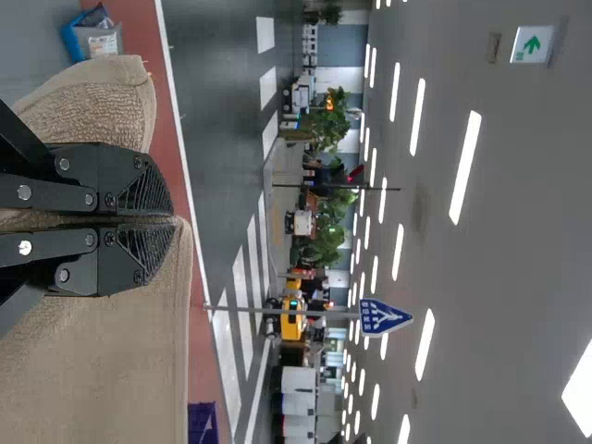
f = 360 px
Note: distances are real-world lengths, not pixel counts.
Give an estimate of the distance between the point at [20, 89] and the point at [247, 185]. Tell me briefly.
I get 13.5 feet.

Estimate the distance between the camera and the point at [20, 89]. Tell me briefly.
It's 4.5 feet away.

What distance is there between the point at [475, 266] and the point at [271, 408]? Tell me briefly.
~21.5 feet

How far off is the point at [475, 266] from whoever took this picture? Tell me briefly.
12.1 feet.

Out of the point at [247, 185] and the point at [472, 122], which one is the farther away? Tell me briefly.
The point at [247, 185] is further away.

